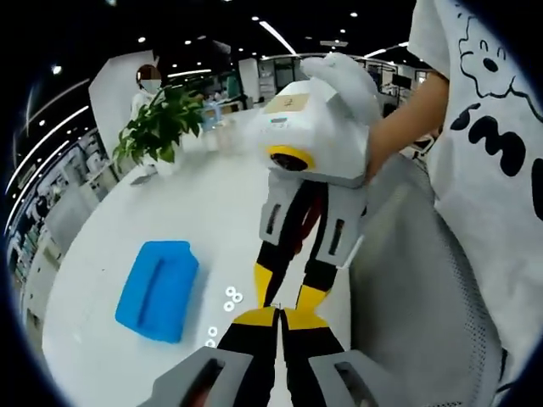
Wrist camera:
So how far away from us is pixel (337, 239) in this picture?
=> Roughly 127 millimetres.
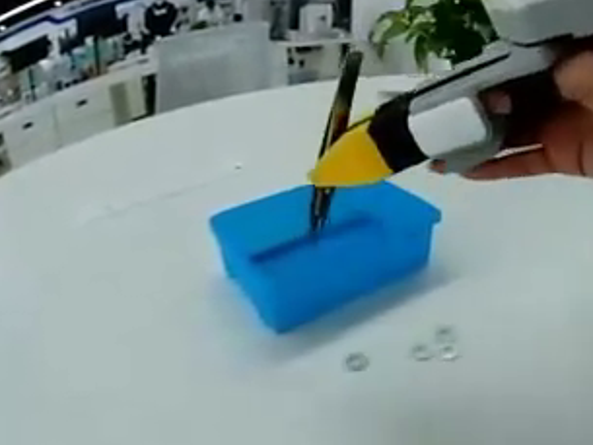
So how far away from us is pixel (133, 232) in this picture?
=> Roughly 479 millimetres.
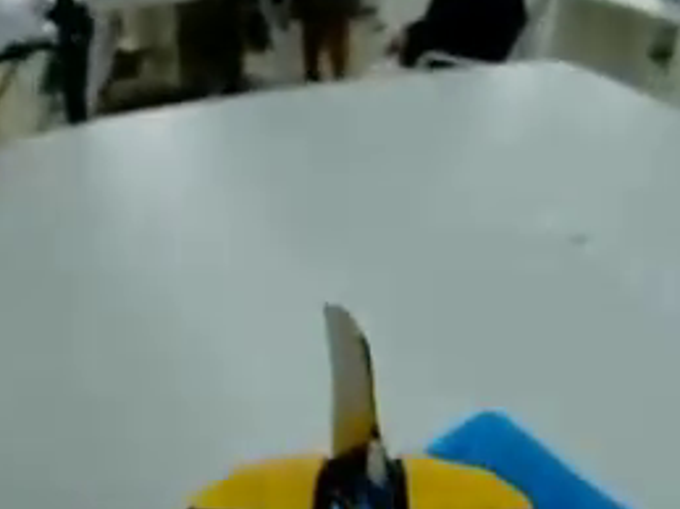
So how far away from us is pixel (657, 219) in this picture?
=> Roughly 515 millimetres.
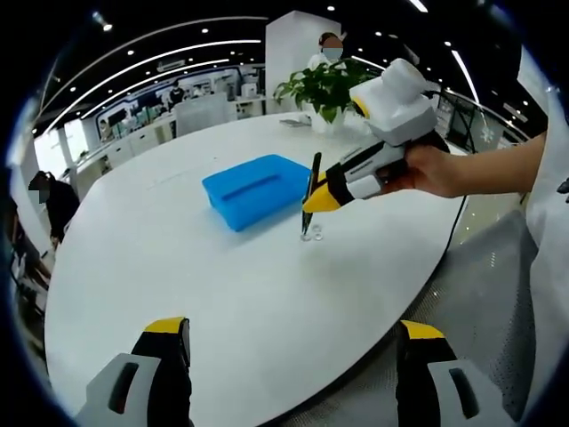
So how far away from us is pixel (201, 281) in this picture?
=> Roughly 221 millimetres.
